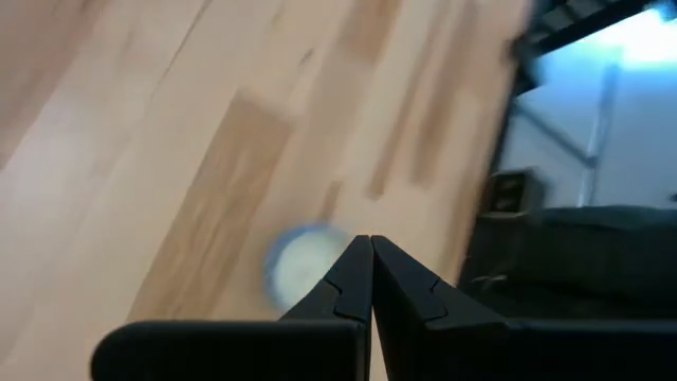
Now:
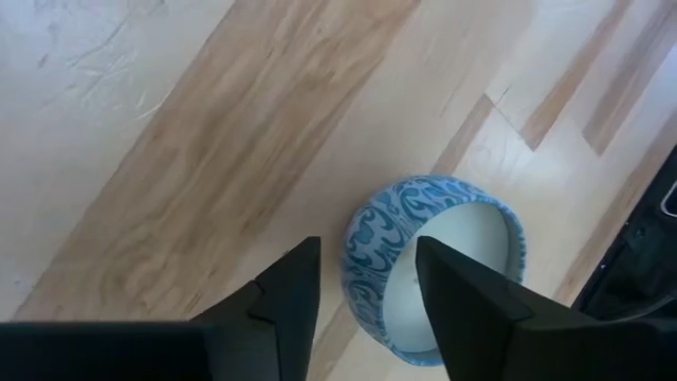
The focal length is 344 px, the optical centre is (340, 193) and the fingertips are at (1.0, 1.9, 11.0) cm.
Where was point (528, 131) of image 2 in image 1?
[370, 192]
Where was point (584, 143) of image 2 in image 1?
[413, 186]
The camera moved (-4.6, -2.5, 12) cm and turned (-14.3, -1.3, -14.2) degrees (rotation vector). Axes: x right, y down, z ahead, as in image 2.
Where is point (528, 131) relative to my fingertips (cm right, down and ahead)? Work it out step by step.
Same point in image 1: (370, 192)
Lens distortion: small
With the camera's turn undone = (370, 192) rotated by (14.3, 1.3, 14.2) degrees = (389, 114)
Shift in x = 389 − 528 = -139 px
Pixels from centre = 389 − 340 = 49 px
Depth = (focal length × move right − pixels from centre × move ahead) / shift = (344 × (-4.6) − 49 × 12) / (-139) = (-1582.4 − 588) / (-139) = -2170.4 / (-139) = 15.6 cm
Right of the camera = (x − centre x) × depth / focal length = (528 − 340) × 15.6 / 344 = 8.5 cm
Down from the camera = (y − centre y) × depth / focal length = (131 − 193) × 15.6 / 344 = -2.8 cm
Offset = (right, down, depth) − fingertips = (8.5, -2.8, 15.6) − (1.0, 1.9, 11.0) = (7.5, -4.7, 4.6) cm
Between the fingers? no
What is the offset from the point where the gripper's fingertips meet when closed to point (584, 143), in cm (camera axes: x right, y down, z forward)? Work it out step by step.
Same point in image 1: (413, 186)
Lens distortion: small
With the camera's turn undone = (413, 186) rotated by (14.3, 1.3, 14.2) degrees = (434, 119)
Shift in x = 434 − 584 = -150 px
Pixels from centre = 434 − 340 = 94 px
Depth = (focal length × move right − pixels from centre × move ahead) / shift = (344 × (-4.6) − 94 × 12) / (-150) = (-1582.4 − 1128) / (-150) = -2710.4 / (-150) = 18.1 cm
Right of the camera ≈ 13.0 cm
Down from the camera ≈ -2.7 cm
Offset = (right, down, depth) − fingertips = (13.0, -2.7, 18.1) − (1.0, 1.9, 11.0) = (12.0, -4.6, 7.1) cm
Between the fingers? no
